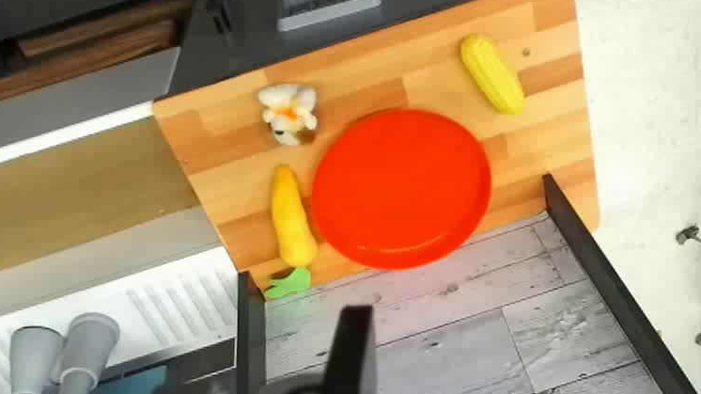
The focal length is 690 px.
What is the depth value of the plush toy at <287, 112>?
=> Around 63.1 cm.
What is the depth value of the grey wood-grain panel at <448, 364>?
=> Around 60.1 cm.
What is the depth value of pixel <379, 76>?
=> Around 64.9 cm.
